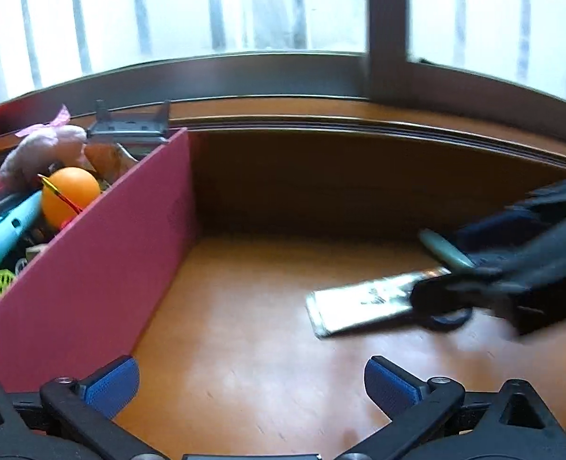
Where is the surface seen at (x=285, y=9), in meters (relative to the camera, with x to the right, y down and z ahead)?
(0.010, -0.317, 0.434)

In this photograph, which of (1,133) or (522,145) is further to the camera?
(1,133)

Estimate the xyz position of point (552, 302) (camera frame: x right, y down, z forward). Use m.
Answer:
(0.096, 0.022, 0.096)

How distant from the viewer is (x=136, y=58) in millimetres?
485

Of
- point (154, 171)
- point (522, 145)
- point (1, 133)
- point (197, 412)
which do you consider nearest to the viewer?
point (197, 412)

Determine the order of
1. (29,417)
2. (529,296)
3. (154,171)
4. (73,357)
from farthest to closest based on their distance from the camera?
(154,171) > (73,357) > (529,296) > (29,417)

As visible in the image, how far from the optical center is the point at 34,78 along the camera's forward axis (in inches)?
19.58

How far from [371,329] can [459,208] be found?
0.503 ft

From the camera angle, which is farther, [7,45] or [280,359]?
[7,45]

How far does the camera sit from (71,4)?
16.76 inches

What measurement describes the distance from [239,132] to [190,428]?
219 mm

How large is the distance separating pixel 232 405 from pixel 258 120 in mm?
219

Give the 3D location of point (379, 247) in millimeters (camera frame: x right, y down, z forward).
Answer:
(80, 13, 287)

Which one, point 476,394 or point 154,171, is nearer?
point 476,394

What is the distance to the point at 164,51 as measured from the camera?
0.478m

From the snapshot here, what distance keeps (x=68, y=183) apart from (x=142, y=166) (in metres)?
0.048

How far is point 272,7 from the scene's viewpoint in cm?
43.5

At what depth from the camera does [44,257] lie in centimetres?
12.3

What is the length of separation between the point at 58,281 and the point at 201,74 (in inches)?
13.14

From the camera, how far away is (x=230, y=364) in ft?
0.629

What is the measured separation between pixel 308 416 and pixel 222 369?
0.057 meters

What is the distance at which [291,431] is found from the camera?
0.156 meters

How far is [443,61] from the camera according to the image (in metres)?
0.443
